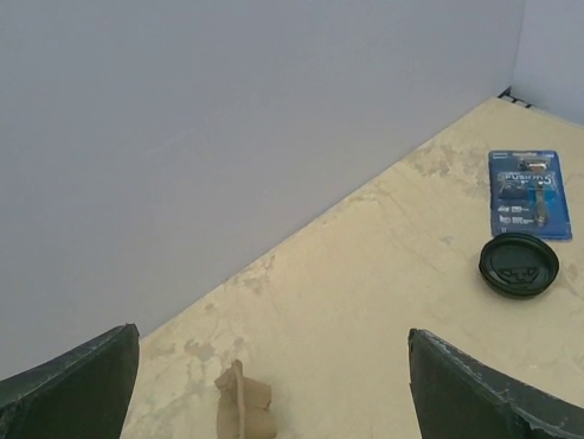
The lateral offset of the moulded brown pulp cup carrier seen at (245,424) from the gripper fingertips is 4.2 cm left.
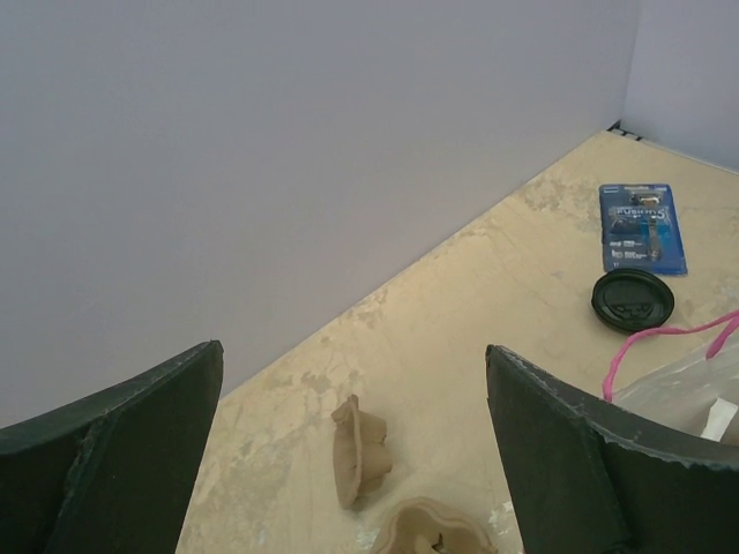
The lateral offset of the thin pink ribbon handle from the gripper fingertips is 21.4 cm right.
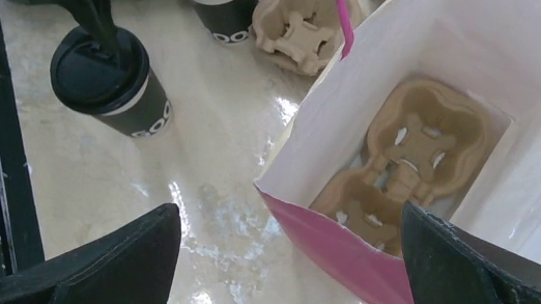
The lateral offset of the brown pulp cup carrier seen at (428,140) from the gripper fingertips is 14.6 cm right.
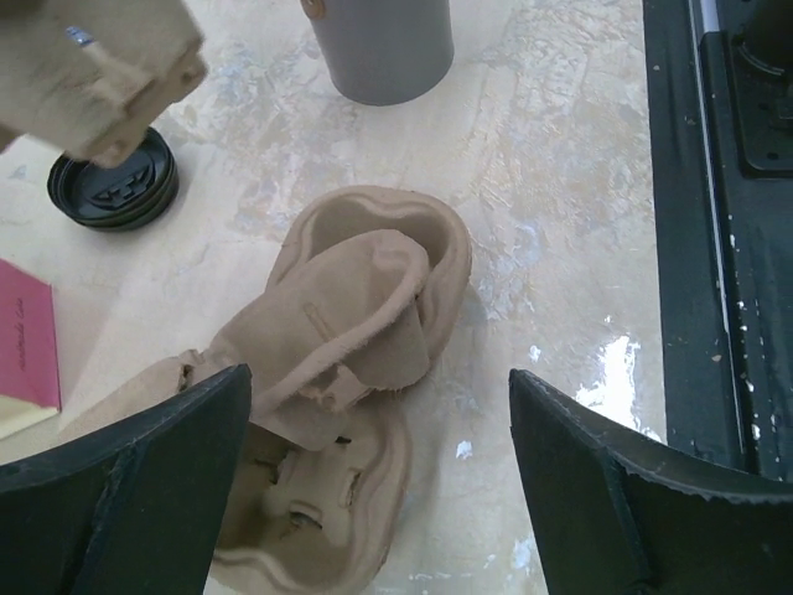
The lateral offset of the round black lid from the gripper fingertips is 21.1 cm left.
